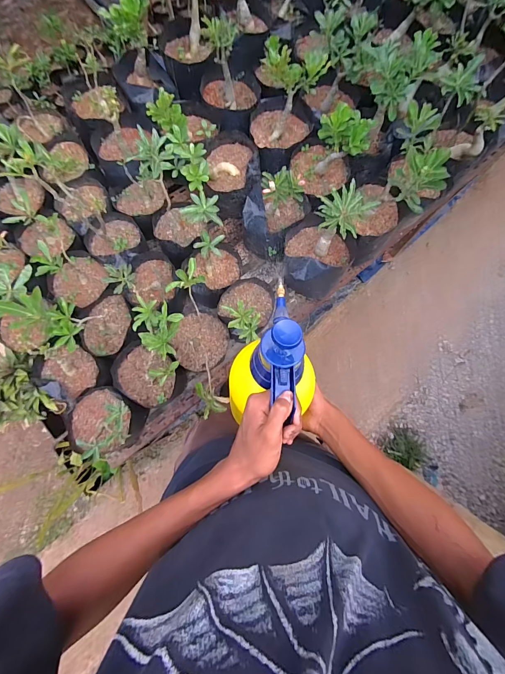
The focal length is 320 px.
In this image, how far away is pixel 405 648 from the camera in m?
0.249

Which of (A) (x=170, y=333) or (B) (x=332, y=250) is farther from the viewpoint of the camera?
(B) (x=332, y=250)

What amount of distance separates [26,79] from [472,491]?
2912 millimetres

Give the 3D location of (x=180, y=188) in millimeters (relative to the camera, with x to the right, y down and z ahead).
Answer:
(-250, -526, 1042)

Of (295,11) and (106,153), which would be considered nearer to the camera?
(106,153)

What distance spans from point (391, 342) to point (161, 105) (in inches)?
53.96

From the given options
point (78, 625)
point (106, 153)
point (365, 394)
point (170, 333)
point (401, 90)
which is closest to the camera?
point (78, 625)

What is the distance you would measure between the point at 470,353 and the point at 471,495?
2.017ft

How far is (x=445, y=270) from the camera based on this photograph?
164.3cm

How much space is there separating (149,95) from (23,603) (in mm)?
1179

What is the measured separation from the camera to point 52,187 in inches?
33.80

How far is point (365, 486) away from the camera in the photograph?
498 millimetres

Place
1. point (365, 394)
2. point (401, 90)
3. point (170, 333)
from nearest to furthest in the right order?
1. point (170, 333)
2. point (401, 90)
3. point (365, 394)

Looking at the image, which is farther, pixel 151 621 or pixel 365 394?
pixel 365 394

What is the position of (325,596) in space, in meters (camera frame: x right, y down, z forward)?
(0.054, 0.190, 0.276)

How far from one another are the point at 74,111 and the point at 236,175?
0.528 metres

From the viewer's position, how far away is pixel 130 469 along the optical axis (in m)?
1.074

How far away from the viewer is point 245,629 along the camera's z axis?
0.787ft

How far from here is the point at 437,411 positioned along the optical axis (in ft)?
5.117

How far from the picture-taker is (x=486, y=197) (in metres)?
1.713

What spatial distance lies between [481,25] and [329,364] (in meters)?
1.334

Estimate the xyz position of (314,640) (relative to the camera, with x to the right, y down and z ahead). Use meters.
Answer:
(0.039, 0.192, 0.241)

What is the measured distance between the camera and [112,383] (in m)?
0.812
